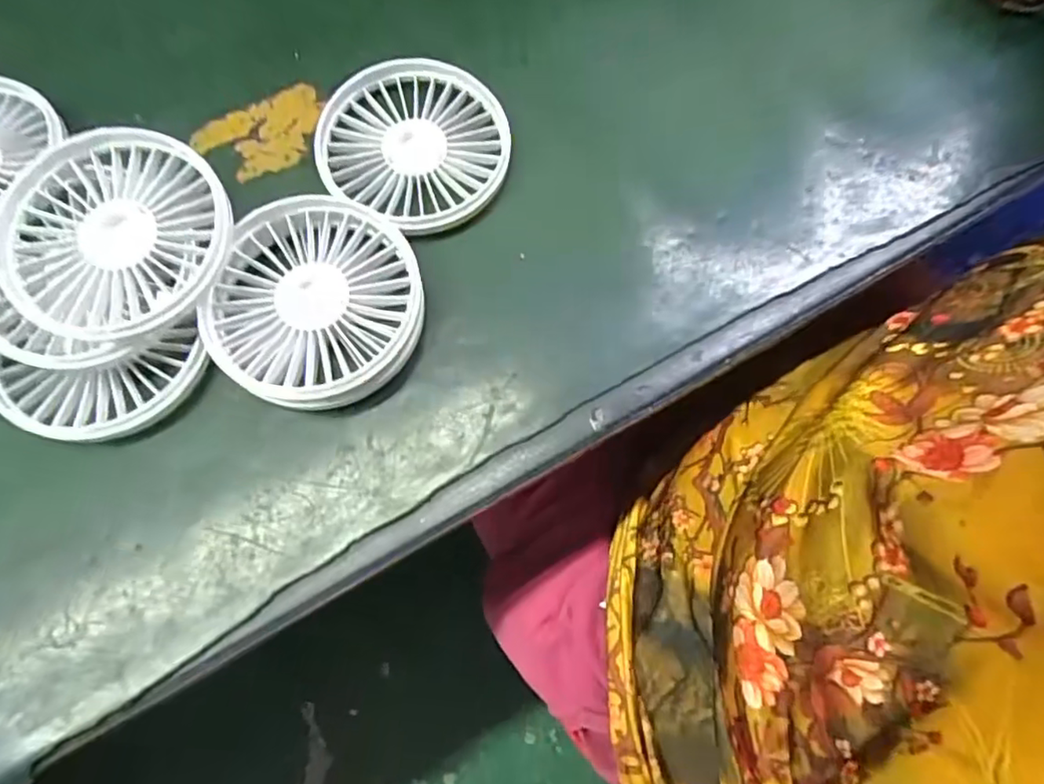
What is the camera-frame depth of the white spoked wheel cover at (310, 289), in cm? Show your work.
Edge pixels: (197, 308), (425, 308)
Physical size parallel to the image plane ≈ 9.6 cm
Size in pixels = 425 - 197 = 228 px
Focal length ≈ 620 px
Distance from the camera = focal length * physical size / size in pixels = 620 * 9.6 / 228 = 26.1 cm
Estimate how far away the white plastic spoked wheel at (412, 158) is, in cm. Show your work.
Edge pixels: (313, 147), (511, 147)
Physical size parallel to the image plane ≈ 9.3 cm
Size in pixels = 511 - 313 = 198 px
Distance from the camera = focal length * physical size / size in pixels = 620 * 9.3 / 198 = 29.1 cm
